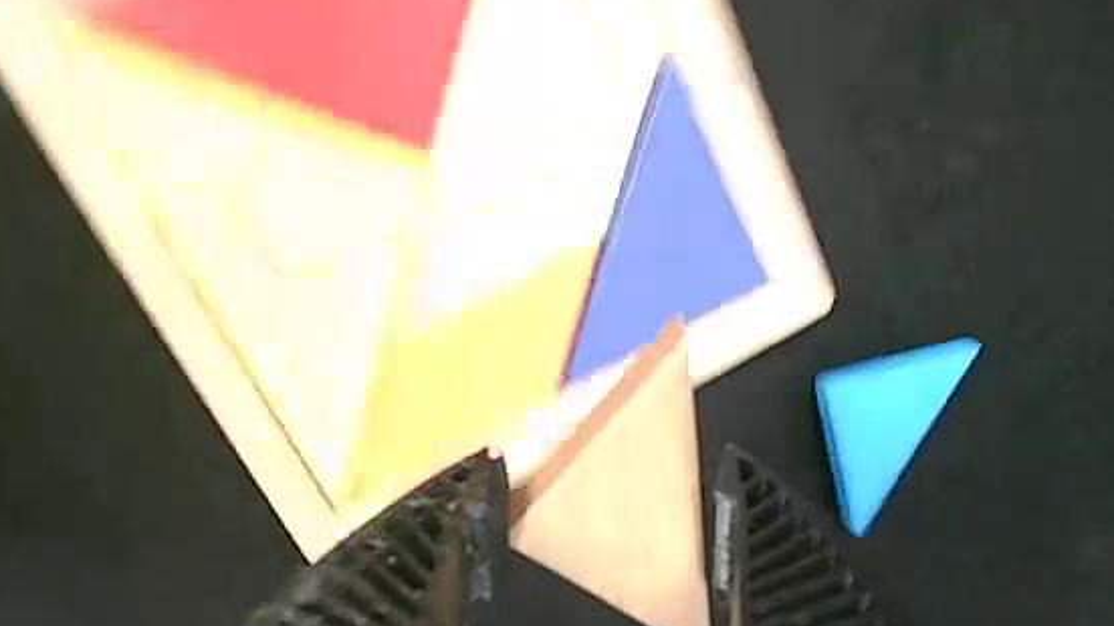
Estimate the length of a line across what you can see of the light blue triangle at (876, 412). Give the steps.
Real size ≈ 2.6 cm
Edges: (818, 375), (922, 441)
Apparent size = √((922 − 818)² + (441 − 375)²) = 123 px
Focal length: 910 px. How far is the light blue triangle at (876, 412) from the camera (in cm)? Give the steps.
Depth = focal length × real size / apparent size = 910 × 2.6 / 123 = 19.2 cm
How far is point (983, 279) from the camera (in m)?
0.197
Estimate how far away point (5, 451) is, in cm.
18.2
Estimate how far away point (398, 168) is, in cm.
17.5
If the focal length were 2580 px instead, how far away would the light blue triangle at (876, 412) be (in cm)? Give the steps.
Depth = focal length × real size / apparent size = 2580 × 2.6 / 123 = 54.5 cm
